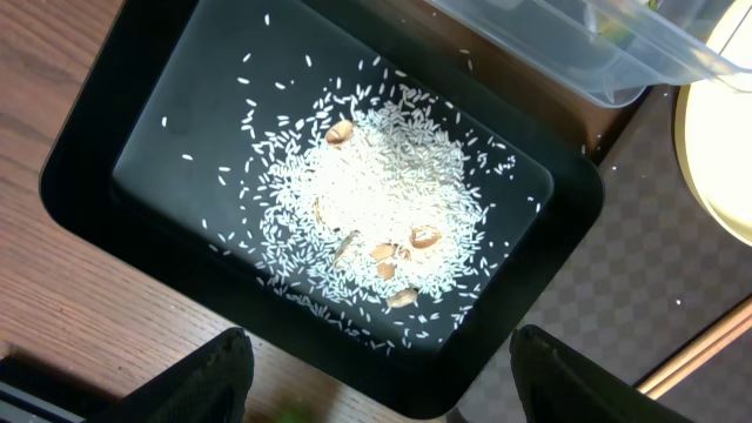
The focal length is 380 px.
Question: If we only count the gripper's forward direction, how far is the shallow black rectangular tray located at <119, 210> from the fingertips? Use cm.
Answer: about 14.7 cm

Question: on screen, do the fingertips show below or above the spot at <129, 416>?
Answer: above

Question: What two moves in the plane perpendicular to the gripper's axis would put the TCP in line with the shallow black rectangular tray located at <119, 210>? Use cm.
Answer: 16.6 cm to the left, 3.4 cm down

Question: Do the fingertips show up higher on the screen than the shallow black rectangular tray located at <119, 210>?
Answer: no

